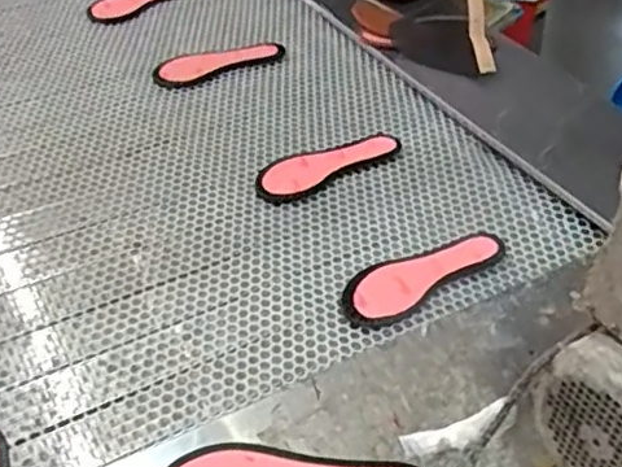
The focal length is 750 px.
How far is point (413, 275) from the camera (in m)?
0.894
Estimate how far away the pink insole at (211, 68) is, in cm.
123.6
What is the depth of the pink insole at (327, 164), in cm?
104.6
